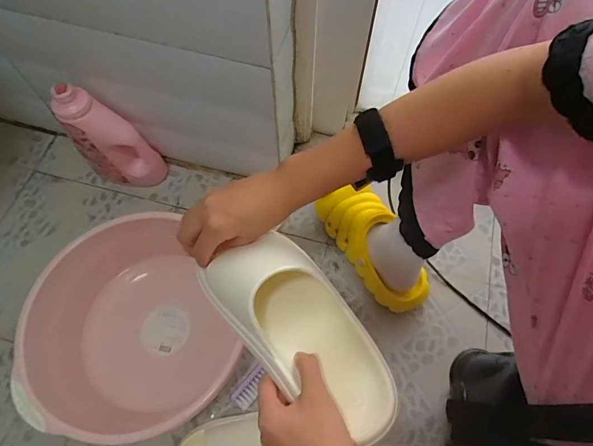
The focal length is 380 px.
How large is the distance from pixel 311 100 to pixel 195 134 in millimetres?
214

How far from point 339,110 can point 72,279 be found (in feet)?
1.72

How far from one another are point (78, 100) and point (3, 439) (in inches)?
20.17

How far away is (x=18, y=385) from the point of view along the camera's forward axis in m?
0.51

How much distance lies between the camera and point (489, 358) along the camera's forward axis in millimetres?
557

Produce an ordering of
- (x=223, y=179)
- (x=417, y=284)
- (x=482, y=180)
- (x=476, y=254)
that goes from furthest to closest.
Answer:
(x=223, y=179) > (x=476, y=254) > (x=417, y=284) > (x=482, y=180)

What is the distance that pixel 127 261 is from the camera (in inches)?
23.95

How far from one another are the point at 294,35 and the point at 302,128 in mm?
213

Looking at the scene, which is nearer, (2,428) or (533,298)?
(533,298)

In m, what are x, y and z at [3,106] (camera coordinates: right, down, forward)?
(-0.561, -0.224, 0.766)

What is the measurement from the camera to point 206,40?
48.7cm

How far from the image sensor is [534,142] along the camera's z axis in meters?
0.34

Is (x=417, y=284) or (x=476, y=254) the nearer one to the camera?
(x=417, y=284)

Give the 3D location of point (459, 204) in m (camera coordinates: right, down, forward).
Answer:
(0.202, -0.023, 0.467)

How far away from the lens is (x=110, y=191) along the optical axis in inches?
29.82

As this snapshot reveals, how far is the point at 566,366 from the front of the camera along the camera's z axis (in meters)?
0.36

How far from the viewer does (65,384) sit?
537 millimetres

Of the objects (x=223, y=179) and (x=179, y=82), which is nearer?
(x=179, y=82)

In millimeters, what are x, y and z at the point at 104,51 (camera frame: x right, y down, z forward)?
(-267, -240, 550)

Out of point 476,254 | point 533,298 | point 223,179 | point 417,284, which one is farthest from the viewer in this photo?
point 223,179

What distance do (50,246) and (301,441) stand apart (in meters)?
0.62

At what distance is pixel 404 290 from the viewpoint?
0.62 metres

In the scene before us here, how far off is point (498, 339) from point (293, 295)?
16.28 inches
